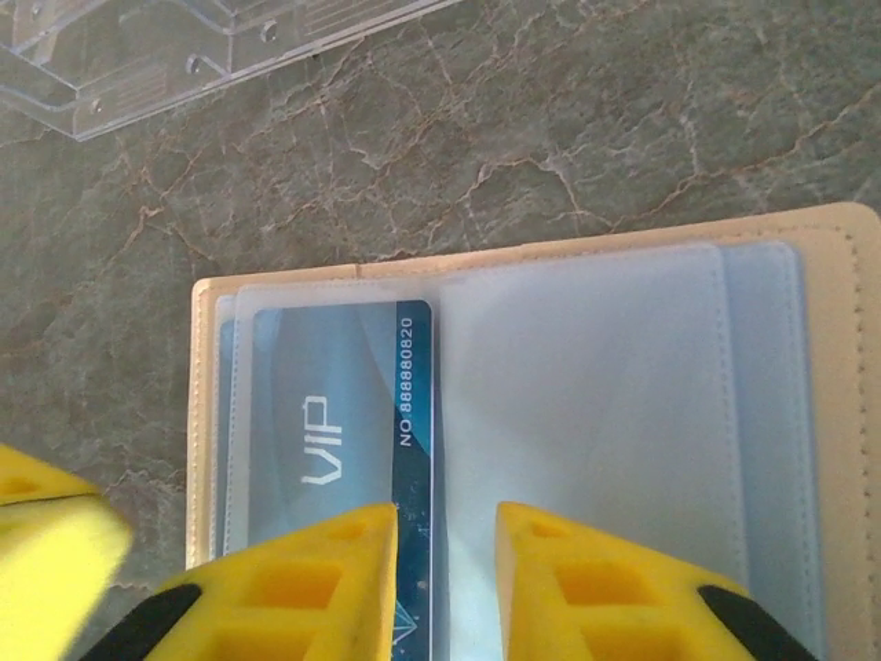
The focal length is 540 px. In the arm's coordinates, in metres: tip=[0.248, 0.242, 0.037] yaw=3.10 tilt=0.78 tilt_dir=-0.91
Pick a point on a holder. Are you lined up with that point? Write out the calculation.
Holder: at (840, 415)
Going straight down, the gripper lands at: (490, 511)
Gap right in the image ≈ 0.058 m
Gap up in the image ≈ 0.019 m
Image right, in the arm's axes = (cos(yaw), sin(yaw)) = (cos(3.10), sin(3.10)) = (-0.999, 0.042)
Image up, in the arm's axes = (-sin(yaw), cos(yaw)) = (-0.042, -0.999)
Move = gap right × image right + gap up × image up = 0.058 × (-0.999, 0.042) + 0.019 × (-0.042, -0.999) = (-0.059, -0.017) m
Target = tip + move = (0.248, 0.242) + (-0.059, -0.017) = (0.189, 0.225) m
Distance to move = √((-0.059)² + (-0.017)²) = 0.061 m
Lined up (within 0.02 m)? 0.061 ≥ 0.02, so no
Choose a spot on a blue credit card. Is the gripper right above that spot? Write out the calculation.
Blue credit card: at (332, 400)
Going straight down, the gripper lands at: (490, 511)
Gap right in the image ≈ -0.040 m
Gap up in the image ≈ 0.021 m
Image right, in the arm's axes = (cos(yaw), sin(yaw)) = (cos(3.10), sin(3.10)) = (-0.999, 0.042)
Image up, in the arm's axes = (-sin(yaw), cos(yaw)) = (-0.042, -0.999)
Move = gap right × image right + gap up × image up = -0.040 × (-0.999, 0.042) + 0.021 × (-0.042, -0.999) = (0.039, -0.023) m
Target = tip + move = (0.248, 0.242) + (0.039, -0.023) = (0.287, 0.219) m
Distance to move = √(0.039² + (-0.023)²) = 0.045 m
Lined up (within 0.02 m)? 0.045 ≥ 0.02, so no
